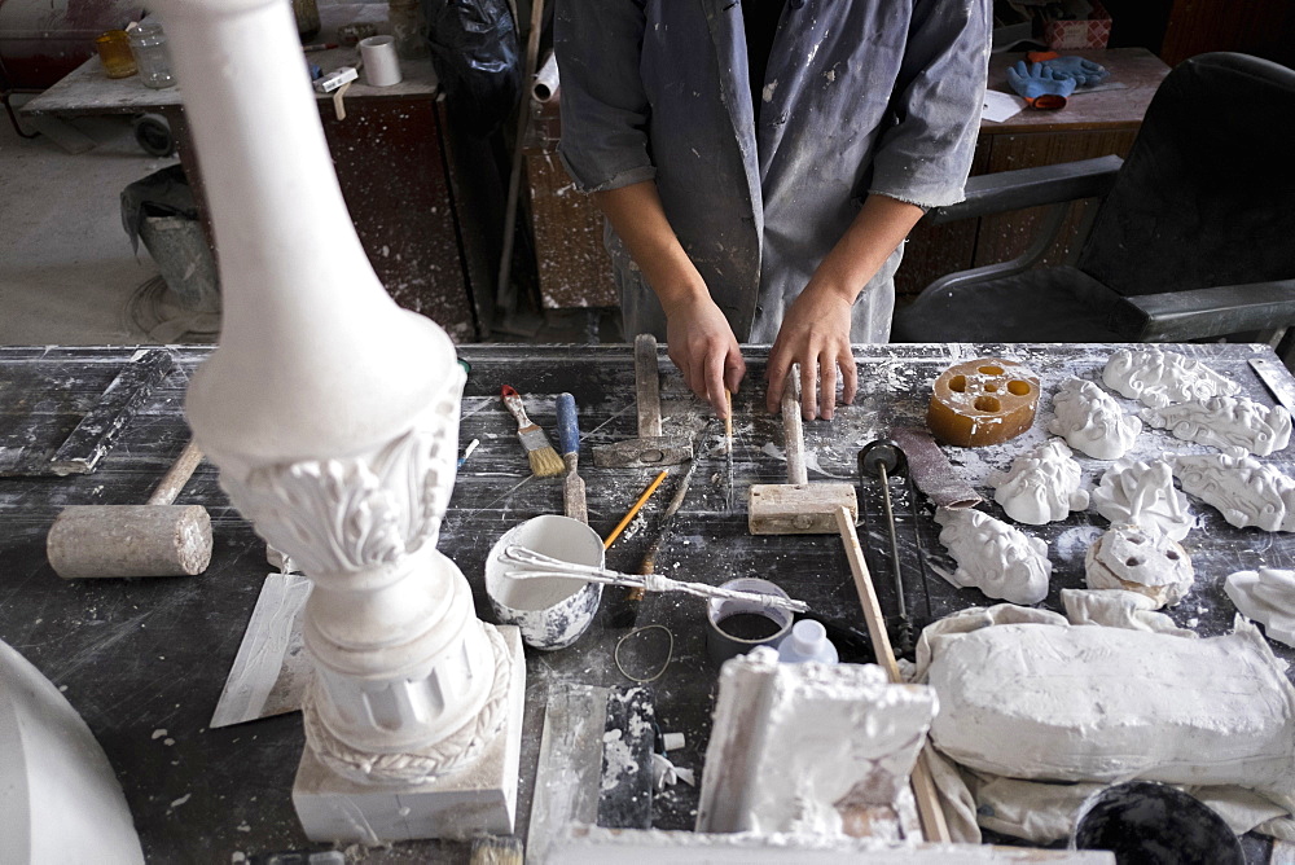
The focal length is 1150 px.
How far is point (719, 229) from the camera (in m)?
1.63
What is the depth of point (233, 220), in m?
0.88
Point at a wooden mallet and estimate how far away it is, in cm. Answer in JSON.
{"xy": [798, 488], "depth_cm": 138.4}
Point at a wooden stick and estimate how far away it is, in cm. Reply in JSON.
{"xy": [891, 668], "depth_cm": 117.1}
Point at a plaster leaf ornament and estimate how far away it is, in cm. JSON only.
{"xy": [1163, 377], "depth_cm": 154.6}
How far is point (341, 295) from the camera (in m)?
0.92
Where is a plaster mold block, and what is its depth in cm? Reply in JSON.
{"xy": [808, 745], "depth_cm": 91.9}
